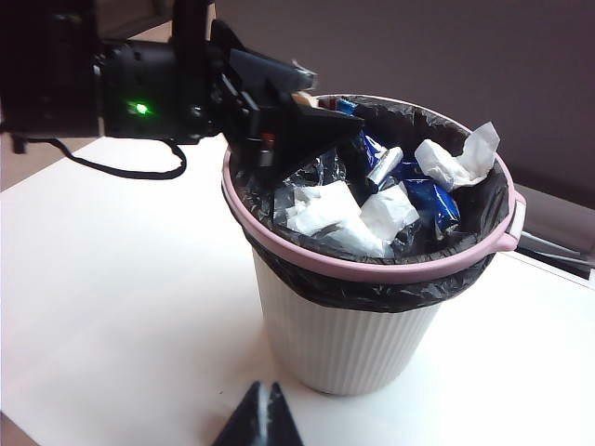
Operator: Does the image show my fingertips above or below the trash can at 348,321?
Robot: Below.
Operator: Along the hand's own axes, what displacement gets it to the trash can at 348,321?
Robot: Right by 0.043 m; down by 0.175 m; forward by 0.198 m.
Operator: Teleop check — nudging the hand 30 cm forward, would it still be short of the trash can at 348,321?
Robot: No.
